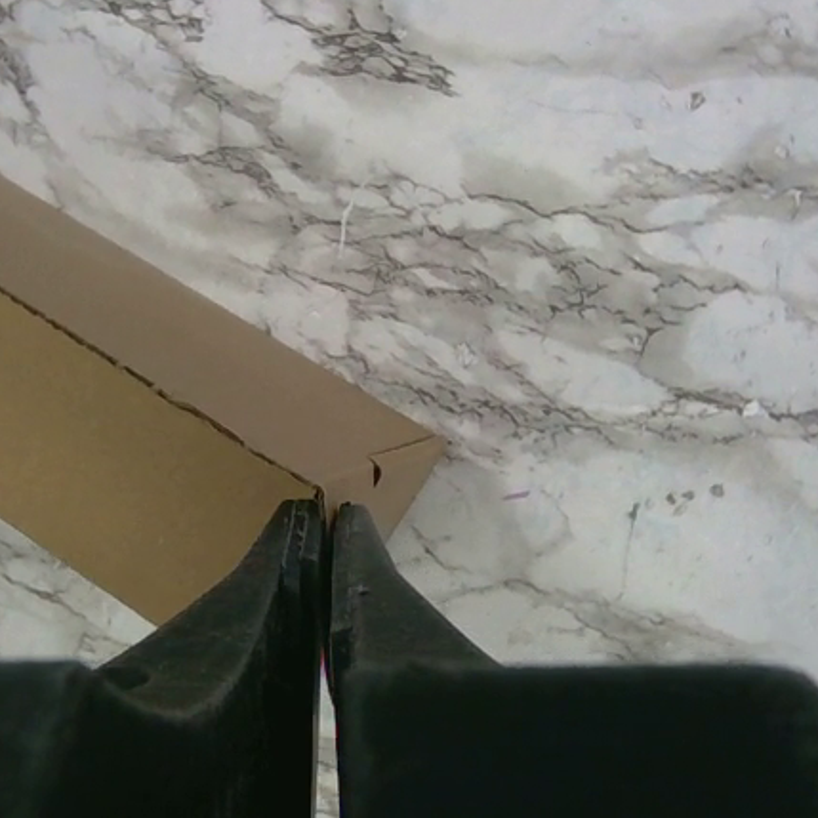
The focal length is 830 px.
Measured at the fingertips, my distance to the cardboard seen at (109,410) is 0.072 meters.
